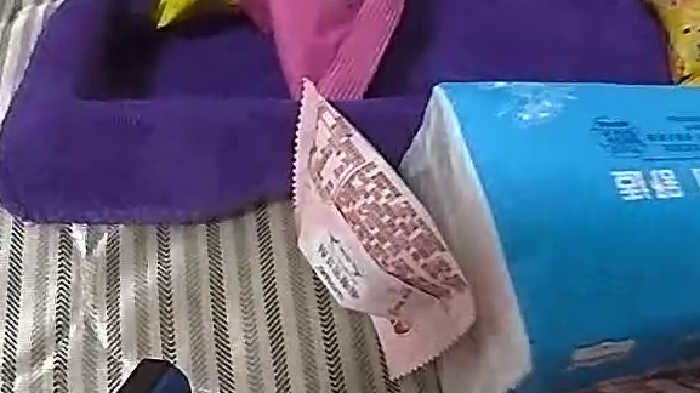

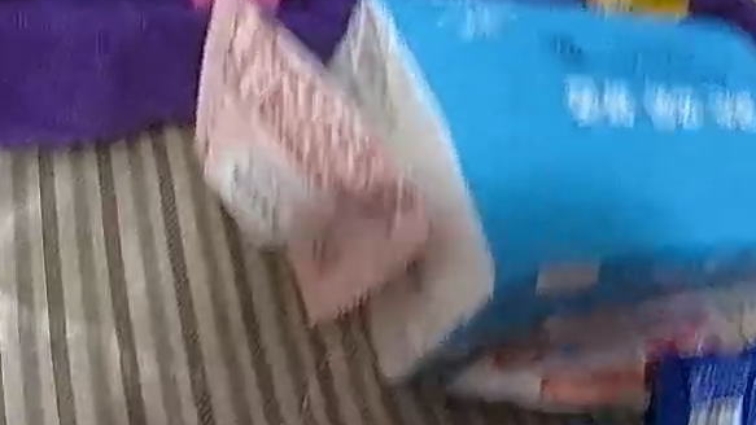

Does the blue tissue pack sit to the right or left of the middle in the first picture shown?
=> Right.
